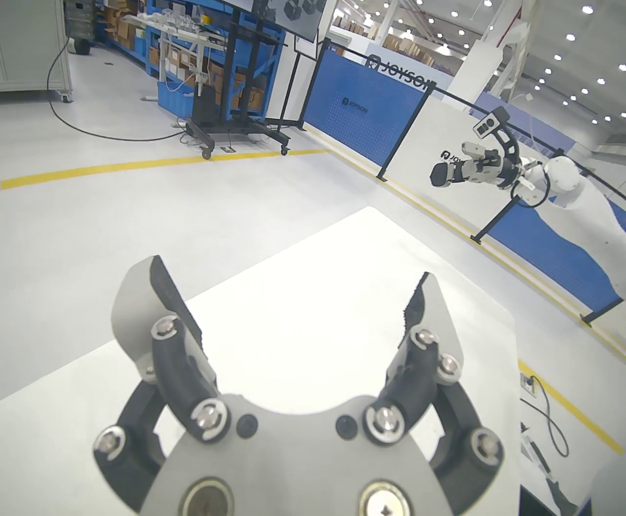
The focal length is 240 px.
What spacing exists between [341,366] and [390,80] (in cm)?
344.8

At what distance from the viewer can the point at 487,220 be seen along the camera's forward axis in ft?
8.81

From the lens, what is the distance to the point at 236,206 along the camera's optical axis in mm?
1636

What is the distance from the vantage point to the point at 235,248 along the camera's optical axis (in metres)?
1.35

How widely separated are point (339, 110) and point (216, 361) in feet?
12.22

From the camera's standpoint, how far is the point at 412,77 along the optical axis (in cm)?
259.2

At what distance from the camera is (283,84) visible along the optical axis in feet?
9.44

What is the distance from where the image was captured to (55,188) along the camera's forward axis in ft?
3.93

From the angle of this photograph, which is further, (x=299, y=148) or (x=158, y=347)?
(x=299, y=148)

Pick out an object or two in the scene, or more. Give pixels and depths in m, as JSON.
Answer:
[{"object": "paler board", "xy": [400, 78], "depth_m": 2.699}, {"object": "white wall panel", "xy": [450, 156], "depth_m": 2.631}, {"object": "blue perforated fence panel", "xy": [358, 106], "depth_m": 3.024}]

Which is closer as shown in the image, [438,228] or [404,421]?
[404,421]

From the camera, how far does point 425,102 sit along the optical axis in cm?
256.3

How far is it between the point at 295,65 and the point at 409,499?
342.1 centimetres

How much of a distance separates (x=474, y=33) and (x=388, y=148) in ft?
11.76

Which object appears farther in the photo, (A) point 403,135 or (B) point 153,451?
(A) point 403,135

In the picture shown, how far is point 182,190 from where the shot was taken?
1.56 metres

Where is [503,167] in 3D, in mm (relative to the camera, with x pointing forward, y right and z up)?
(457, 421, 196)

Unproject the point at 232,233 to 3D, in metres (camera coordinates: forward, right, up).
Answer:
(1.427, -0.408, 0.174)
